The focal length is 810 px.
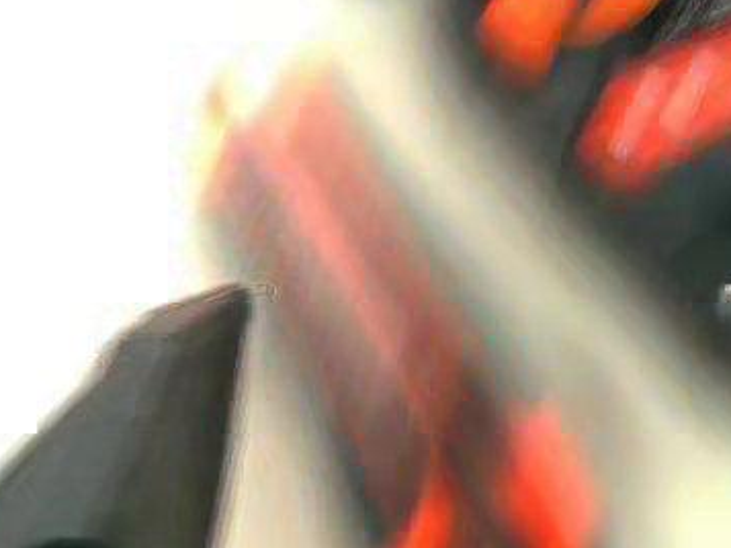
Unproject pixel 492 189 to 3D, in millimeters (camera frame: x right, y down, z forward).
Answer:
(28, -19, 175)

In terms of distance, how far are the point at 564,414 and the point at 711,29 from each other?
0.314 ft

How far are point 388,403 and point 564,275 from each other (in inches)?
2.01

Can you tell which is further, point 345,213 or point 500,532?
point 345,213

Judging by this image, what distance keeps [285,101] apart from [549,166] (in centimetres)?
6.2

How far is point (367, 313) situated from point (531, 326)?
34 mm

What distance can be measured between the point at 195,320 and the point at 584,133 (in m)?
0.10

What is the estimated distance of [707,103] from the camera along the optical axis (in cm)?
16.1

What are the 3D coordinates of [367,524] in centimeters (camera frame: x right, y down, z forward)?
(0.0, 4.0, 12.9)

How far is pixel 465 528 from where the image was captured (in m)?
0.12

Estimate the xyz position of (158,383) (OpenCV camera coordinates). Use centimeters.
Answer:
(-1.8, 1.0, 7.5)

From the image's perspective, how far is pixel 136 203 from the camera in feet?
0.57

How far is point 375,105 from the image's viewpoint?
186 millimetres

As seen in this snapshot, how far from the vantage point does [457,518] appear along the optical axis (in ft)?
0.41

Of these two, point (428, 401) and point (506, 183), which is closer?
point (428, 401)

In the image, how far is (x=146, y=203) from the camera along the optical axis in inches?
6.84

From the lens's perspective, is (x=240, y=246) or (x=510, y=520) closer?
(x=510, y=520)

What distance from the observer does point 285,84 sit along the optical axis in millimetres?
187

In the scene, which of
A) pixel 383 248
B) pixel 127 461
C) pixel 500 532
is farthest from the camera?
pixel 383 248

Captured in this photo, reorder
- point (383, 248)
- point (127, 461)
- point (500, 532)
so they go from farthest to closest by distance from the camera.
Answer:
point (383, 248) → point (500, 532) → point (127, 461)

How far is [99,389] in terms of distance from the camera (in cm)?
7.5

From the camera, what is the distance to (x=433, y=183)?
0.576 ft

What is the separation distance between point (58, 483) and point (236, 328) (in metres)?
0.04
